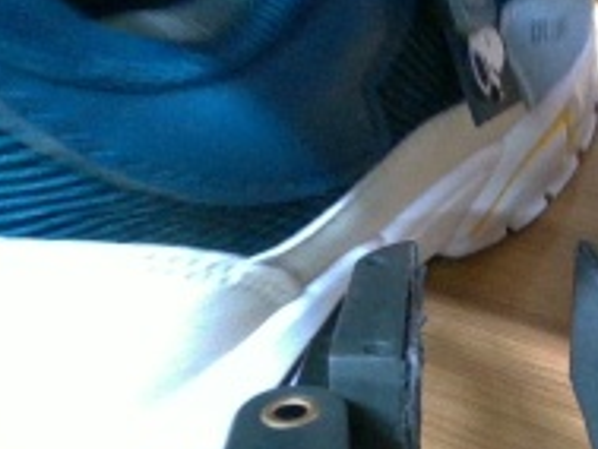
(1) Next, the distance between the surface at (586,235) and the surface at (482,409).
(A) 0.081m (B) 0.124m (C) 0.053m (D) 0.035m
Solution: C
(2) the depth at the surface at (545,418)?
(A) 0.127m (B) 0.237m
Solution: A
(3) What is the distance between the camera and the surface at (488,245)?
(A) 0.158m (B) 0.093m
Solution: A
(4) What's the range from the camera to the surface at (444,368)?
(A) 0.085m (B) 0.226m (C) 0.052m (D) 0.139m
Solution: D
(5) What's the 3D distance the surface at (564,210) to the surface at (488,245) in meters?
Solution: 0.023m.
